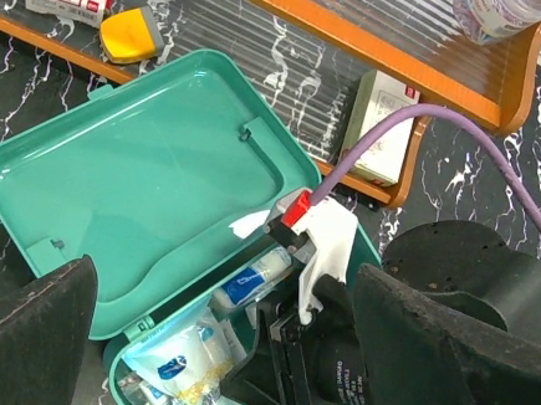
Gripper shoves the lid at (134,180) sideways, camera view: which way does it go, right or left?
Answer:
left
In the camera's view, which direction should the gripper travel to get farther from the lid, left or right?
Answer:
right
